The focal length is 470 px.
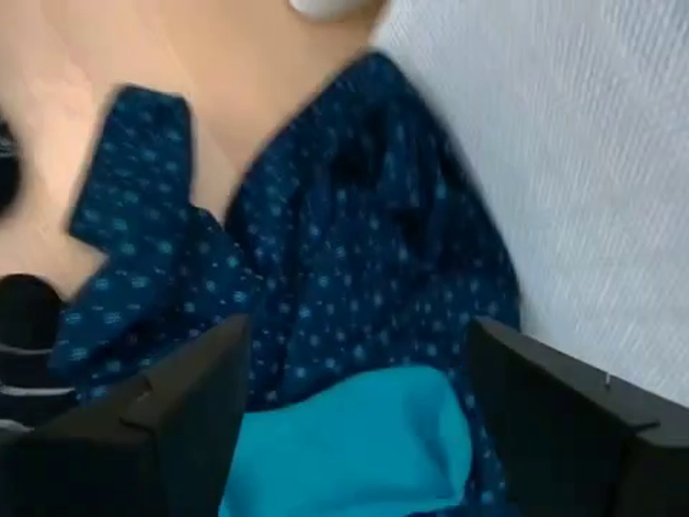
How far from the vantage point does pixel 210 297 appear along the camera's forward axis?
246 millimetres

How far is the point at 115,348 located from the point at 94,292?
0.096ft

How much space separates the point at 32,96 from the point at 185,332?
0.157 m

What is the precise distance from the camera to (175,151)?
0.804 feet

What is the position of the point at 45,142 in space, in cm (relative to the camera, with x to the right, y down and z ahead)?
(-16.5, -6.4, 24.5)

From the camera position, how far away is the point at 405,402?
0.243 meters

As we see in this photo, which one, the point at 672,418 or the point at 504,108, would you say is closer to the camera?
the point at 672,418

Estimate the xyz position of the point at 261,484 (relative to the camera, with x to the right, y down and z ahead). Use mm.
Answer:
(-41, 112, 227)

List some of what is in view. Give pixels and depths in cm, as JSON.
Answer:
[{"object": "teal garment", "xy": [343, 453], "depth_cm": 23.3}]

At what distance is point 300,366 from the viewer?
0.796 feet

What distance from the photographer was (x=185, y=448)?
0.062 meters

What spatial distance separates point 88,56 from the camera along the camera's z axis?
0.261 metres

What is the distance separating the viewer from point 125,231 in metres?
0.229

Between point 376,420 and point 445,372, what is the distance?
46 millimetres

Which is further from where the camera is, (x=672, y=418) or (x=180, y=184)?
(x=180, y=184)

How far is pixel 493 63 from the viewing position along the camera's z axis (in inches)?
9.47

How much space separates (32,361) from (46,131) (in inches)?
4.94

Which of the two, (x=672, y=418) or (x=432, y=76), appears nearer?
(x=672, y=418)
